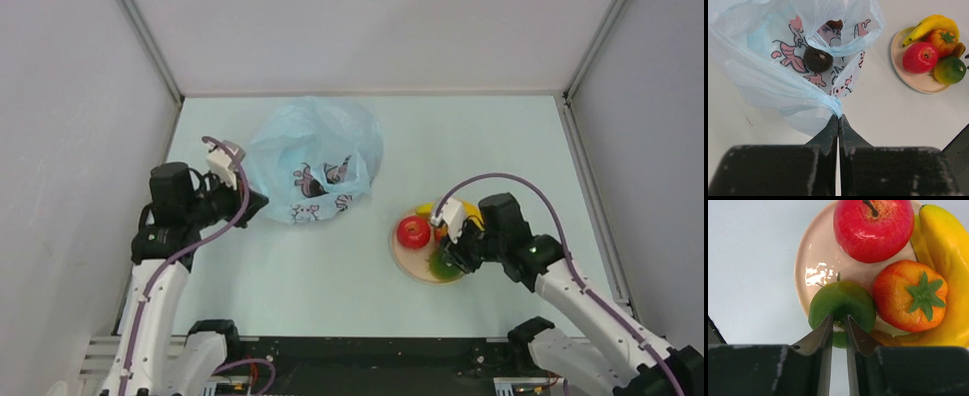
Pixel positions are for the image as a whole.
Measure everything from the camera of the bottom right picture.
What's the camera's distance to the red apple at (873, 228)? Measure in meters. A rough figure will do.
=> About 0.14 m
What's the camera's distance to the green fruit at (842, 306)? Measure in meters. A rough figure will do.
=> About 0.16 m
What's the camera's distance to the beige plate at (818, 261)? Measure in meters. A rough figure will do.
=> About 0.22 m
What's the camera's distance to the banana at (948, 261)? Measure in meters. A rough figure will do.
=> About 0.16 m
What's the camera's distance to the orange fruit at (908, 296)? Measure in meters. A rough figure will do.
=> About 0.16 m
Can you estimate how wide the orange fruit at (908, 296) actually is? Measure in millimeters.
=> About 76 mm
